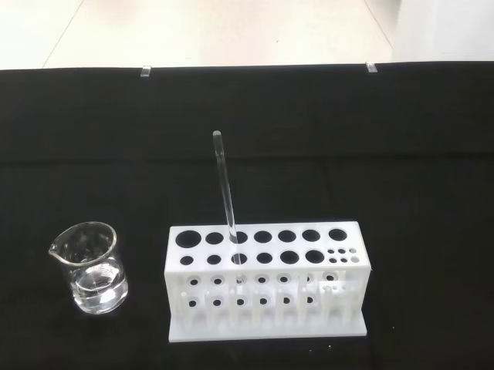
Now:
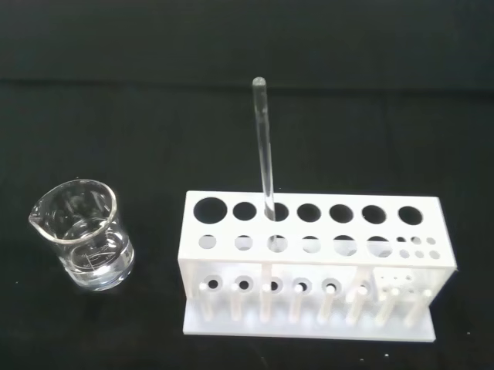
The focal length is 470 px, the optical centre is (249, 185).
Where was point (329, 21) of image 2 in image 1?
[280, 108]
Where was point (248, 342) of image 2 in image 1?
[221, 345]
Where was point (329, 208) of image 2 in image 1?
[278, 233]
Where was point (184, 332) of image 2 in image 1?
[170, 340]
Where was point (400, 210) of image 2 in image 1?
[330, 231]
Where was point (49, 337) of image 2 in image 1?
[60, 350]
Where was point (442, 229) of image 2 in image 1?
[360, 242]
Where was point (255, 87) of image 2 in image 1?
[214, 137]
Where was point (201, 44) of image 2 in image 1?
[177, 128]
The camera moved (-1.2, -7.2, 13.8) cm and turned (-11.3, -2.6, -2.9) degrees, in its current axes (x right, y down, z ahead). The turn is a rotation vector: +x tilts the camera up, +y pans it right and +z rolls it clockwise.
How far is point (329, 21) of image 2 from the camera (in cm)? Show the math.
Same point in image 1: (280, 108)
Lens distortion: small
Without the rotation = (280, 108) rotated by (11.3, 2.6, 2.9) degrees = (310, 10)
Disparity in x = 310 - 329 = -19 px
Pixels from centre = 310 - 249 = 61 px
Depth = (focal length * move right - pixels from centre * move ahead) / disparity = (470 * (-1.2) - 61 * 13.8) / (-19) = (-564 - 841.8) / (-19) = -1405.8 / (-19) = 74.0 cm
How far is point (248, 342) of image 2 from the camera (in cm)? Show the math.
Same point in image 1: (221, 345)
Lens distortion: small
Without the rotation = (221, 345) rotated by (11.3, 2.6, 2.9) degrees = (238, 246)
Disparity in y = 246 - 342 = -96 px
Pixels from centre = 246 - 185 = 61 px
Depth = (focal length * move down - pixels from centre * move ahead) / disparity = (470 * (-7.2) - 61 * 13.8) / (-96) = (-3384 - 841.8) / (-96) = -4225.8 / (-96) = 44.0 cm
